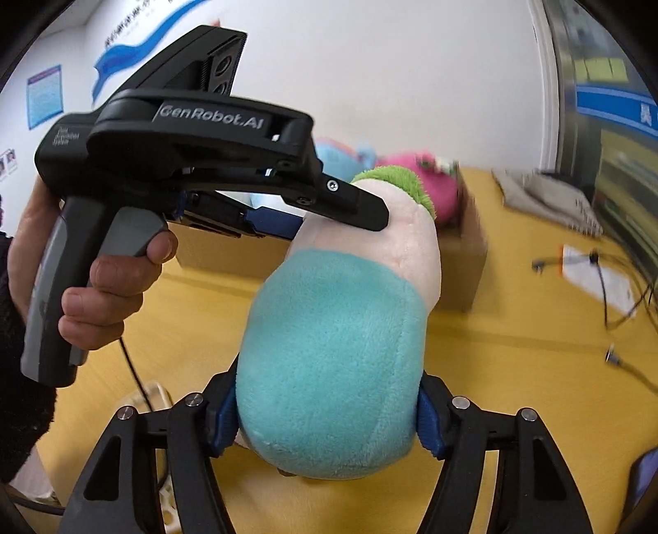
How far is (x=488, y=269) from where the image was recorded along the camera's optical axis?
0.30m

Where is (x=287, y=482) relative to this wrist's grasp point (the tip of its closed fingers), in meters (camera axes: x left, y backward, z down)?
(0.029, -0.013, 0.109)

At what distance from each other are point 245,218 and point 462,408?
0.15m

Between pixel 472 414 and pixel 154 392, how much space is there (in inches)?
10.87

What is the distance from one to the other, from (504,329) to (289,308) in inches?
9.73

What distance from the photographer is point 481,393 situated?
0.18 m

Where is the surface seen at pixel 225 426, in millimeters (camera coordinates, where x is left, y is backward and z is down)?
(34, -71, 48)

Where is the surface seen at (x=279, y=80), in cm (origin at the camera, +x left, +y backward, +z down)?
(18.2, -74.8, -80.4)

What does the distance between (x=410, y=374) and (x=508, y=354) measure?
0.19 m

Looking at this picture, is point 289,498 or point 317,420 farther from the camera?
point 289,498

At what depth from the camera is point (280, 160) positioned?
7.2 cm

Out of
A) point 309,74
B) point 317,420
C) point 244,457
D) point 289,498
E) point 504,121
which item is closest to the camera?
point 317,420

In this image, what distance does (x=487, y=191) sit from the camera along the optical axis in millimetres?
546

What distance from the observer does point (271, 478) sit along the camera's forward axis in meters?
0.14

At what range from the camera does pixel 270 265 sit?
1.002 feet

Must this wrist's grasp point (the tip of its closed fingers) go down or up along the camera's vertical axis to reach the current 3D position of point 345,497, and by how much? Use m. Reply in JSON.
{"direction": "down", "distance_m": 0.113}

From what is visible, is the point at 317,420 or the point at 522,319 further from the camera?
the point at 522,319

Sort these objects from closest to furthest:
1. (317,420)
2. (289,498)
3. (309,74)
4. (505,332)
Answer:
(317,420)
(289,498)
(505,332)
(309,74)

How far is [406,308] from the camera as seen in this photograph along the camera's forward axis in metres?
0.10

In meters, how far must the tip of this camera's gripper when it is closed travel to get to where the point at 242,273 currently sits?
0.25

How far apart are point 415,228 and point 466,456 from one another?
0.10 m

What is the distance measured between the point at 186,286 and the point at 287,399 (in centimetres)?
34.1

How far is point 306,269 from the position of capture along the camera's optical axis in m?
0.10

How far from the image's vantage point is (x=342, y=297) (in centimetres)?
9.6

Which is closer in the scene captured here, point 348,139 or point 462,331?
point 462,331

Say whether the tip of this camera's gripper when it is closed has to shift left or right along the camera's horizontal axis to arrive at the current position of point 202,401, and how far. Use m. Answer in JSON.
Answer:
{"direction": "left", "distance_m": 0.044}

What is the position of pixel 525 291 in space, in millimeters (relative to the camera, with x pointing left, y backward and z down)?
(-267, -260, 9)
